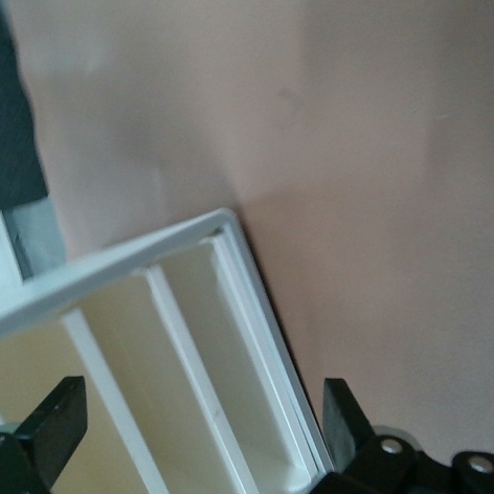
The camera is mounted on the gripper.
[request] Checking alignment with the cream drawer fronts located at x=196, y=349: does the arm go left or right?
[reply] left
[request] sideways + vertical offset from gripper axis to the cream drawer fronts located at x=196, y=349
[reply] 1.7 cm to the left and 3.0 cm down
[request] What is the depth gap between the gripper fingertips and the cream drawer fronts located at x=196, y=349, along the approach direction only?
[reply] about 15.0 cm
